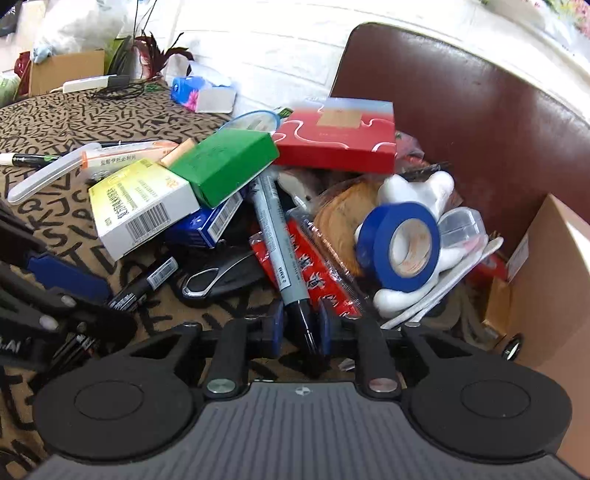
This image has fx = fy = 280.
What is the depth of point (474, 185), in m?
0.31
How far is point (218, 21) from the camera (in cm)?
50.6
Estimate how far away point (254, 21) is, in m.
0.45
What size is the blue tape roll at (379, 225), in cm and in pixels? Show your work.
Real size ~ 5.4 cm
Edges: (388, 288), (409, 202)
Size in pixels = sqrt((409 - 388)**2 + (288 - 202)**2) = 89 px
